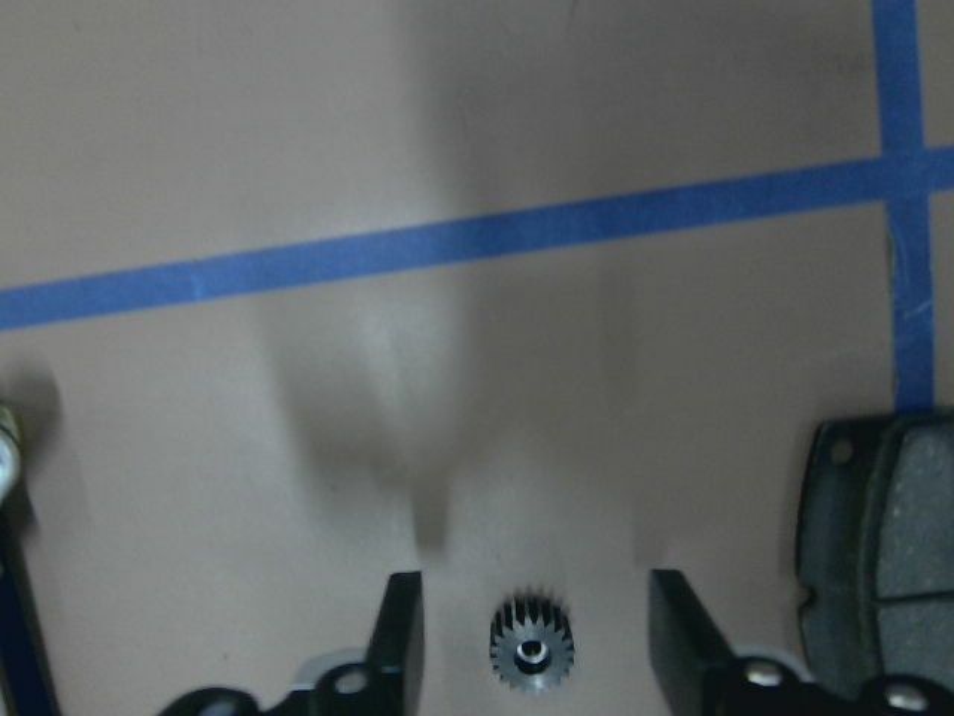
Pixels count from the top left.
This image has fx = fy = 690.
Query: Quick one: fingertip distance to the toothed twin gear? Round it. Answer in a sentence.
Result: That's about 2 cm.
